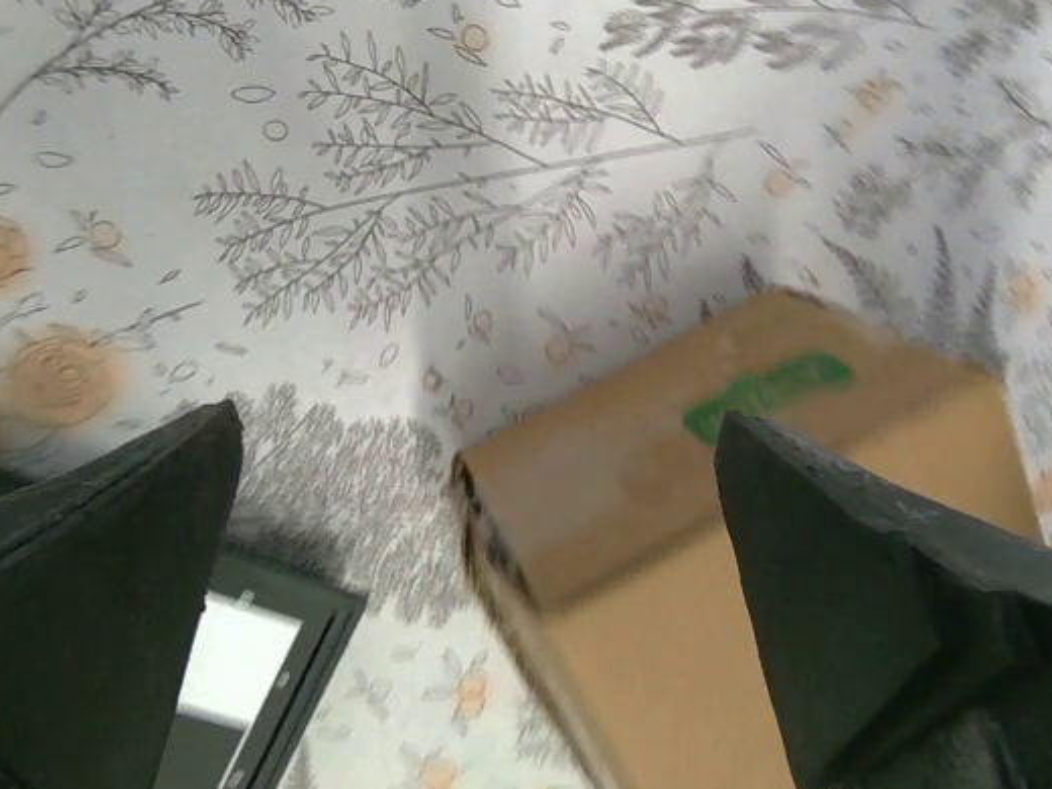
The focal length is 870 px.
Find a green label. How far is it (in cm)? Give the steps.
Pixel: (808, 373)
Edge pixels: (687, 430), (838, 360)
Size in the image = √((838 - 687)² + (430 - 360)²) = 166 px
Actual size ≈ 4.2 cm
Depth = focal length × actual size / size in the image = 870 × 4.2 / 166 = 22.0 cm
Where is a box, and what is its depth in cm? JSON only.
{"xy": [605, 575], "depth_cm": 18.6}
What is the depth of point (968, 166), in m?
0.293
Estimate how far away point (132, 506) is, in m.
0.108
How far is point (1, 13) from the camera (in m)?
0.223
